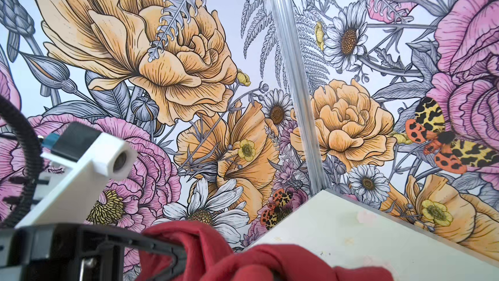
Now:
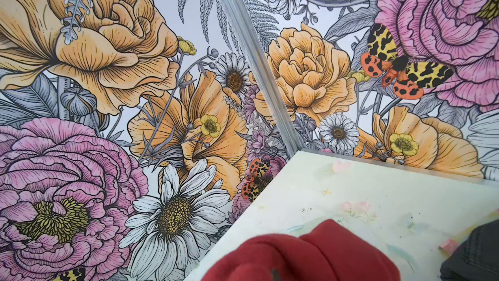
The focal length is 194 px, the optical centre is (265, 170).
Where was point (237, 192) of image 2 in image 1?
[256, 216]
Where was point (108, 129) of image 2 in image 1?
[160, 137]
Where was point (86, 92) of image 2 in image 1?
[153, 102]
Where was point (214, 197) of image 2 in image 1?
[235, 217]
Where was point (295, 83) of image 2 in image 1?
[333, 128]
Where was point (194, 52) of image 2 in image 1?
[248, 84]
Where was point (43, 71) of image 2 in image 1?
[125, 80]
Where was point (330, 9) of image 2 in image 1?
[383, 74]
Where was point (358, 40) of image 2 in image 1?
[406, 106]
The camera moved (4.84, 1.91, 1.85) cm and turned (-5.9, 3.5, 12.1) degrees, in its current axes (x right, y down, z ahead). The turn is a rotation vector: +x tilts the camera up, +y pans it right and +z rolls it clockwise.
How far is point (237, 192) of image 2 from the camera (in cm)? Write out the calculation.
Match in image 1: (256, 216)
Lens distortion: small
Corrected for the turn = (256, 216) rotated by (5.9, -3.5, -12.1) degrees = (252, 198)
Disparity in x = 252 − 237 = 15 px
Pixels from centre = 252 − 265 = -13 px
Depth = (focal length × move right − pixels from centre × move ahead) ÷ disparity = (194 × 4.84 − (-13) × 1.85) ÷ 15 = (938.96 − (-24.05)) ÷ 15 = 963.01 ÷ 15 = 64.2 cm
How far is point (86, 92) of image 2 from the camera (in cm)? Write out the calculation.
Match in image 1: (153, 102)
Lens distortion: small
Corrected for the turn = (153, 102) rotated by (5.9, -3.5, -12.1) degrees = (117, 104)
Disparity in x = 117 − 86 = 31 px
Pixels from centre = 117 − 265 = -148 px
Depth = (focal length × move right − pixels from centre × move ahead) ÷ disparity = (194 × 4.84 − (-148) × 1.85) ÷ 31 = (938.96 − (-273.8)) ÷ 31 = 1212.76 ÷ 31 = 39.1 cm
